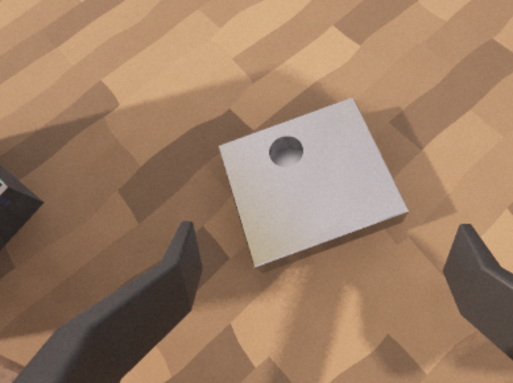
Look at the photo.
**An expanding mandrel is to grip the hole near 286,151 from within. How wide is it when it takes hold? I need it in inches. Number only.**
0.6

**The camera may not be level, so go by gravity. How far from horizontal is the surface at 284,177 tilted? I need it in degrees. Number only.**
0

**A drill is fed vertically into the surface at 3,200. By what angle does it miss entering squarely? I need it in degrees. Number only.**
90

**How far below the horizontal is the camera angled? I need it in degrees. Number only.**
66

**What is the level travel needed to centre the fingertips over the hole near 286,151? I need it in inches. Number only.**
2.0

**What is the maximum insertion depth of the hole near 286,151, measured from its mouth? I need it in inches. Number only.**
0.4

